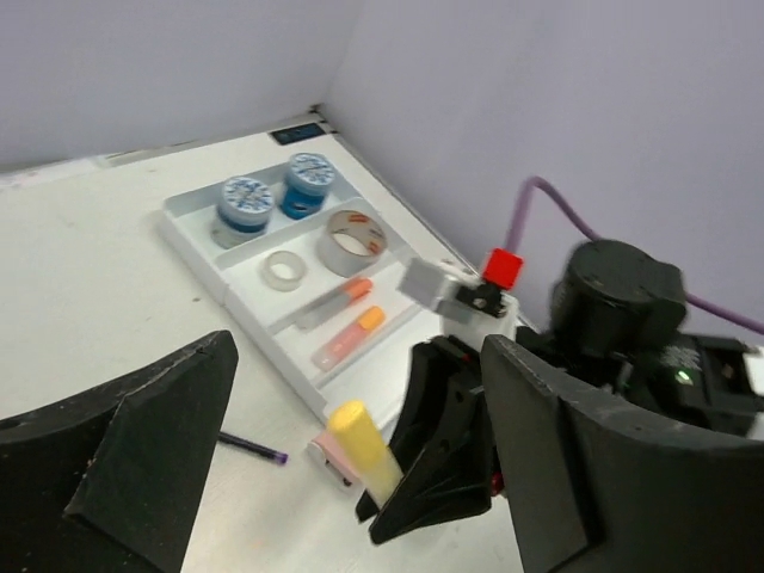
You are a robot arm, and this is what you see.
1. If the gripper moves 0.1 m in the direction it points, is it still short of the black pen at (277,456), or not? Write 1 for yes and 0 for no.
0
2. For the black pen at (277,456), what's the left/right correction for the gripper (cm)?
left: 8.9
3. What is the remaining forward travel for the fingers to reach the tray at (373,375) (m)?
0.195
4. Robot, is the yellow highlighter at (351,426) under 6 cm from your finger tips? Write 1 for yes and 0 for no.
0
